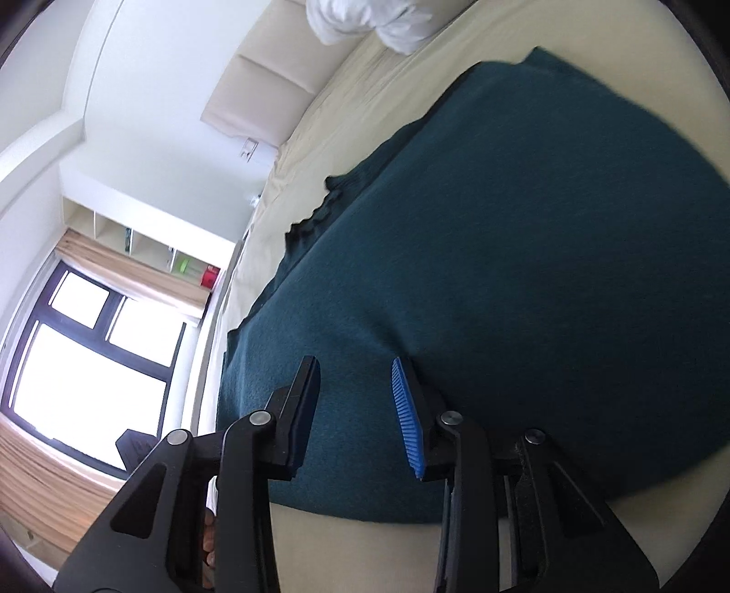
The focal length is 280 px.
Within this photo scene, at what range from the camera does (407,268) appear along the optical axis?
15.2 cm

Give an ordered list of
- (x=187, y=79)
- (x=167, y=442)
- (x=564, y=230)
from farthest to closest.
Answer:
(x=187, y=79) > (x=564, y=230) > (x=167, y=442)

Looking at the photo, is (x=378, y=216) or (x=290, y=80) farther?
(x=290, y=80)

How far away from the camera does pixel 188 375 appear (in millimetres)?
2184

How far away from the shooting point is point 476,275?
0.382 ft

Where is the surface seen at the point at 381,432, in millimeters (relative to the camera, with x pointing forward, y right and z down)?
(124, 11, 67)

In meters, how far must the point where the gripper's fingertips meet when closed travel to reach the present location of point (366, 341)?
0.029

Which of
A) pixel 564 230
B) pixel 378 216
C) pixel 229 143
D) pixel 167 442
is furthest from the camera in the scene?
pixel 229 143

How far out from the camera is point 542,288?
0.091 meters

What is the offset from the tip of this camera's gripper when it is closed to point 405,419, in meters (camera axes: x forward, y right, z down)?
(-0.040, 0.015, 0.007)

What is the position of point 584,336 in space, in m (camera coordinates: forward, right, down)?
(0.073, 0.077, 0.015)

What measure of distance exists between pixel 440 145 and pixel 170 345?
9.838ft

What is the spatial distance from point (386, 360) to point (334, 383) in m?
0.041

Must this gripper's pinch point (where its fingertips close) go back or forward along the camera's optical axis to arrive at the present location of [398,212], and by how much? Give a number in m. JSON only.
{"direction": "forward", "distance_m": 0.049}

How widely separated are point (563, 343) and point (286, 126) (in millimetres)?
2010

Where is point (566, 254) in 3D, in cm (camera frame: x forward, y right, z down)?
(8.6, 7.9, -1.5)

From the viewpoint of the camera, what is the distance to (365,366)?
0.150 m

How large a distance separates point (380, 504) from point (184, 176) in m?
2.495

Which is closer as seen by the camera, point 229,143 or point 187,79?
point 187,79

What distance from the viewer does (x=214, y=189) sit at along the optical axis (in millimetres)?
2000

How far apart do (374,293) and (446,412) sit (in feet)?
0.307

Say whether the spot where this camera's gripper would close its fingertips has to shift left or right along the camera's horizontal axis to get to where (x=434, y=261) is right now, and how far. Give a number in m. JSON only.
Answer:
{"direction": "right", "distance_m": 0.037}

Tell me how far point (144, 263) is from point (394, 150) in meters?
2.951

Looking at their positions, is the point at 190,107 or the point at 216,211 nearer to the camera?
the point at 190,107

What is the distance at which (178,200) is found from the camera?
72.33 inches

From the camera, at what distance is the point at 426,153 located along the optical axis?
0.181m

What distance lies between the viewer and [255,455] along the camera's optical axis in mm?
63
